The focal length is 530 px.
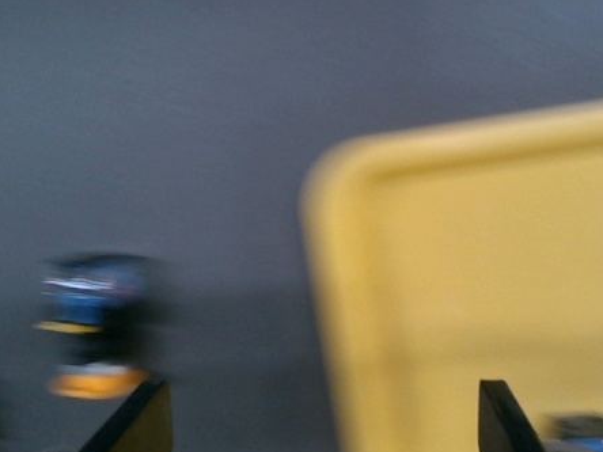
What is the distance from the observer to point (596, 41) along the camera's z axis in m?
0.265

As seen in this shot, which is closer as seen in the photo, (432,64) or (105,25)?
(432,64)

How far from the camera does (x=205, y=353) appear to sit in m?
0.331

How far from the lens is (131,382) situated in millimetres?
322

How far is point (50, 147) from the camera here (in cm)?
33.1

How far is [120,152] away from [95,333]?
0.106m

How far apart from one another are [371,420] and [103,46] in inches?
10.35

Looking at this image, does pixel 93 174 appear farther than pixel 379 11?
Yes

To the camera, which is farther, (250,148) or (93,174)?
(93,174)

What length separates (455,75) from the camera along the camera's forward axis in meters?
0.281

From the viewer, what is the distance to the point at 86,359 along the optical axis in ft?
1.015

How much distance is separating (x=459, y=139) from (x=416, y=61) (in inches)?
2.21

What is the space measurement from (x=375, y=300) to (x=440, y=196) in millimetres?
69

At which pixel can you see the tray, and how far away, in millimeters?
[535,280], 286 millimeters

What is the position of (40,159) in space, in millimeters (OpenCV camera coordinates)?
(-159, -41, 333)

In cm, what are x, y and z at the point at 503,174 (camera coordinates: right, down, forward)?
(11.2, -2.9, 28.2)

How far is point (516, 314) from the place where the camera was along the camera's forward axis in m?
0.290

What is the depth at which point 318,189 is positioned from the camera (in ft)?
0.997
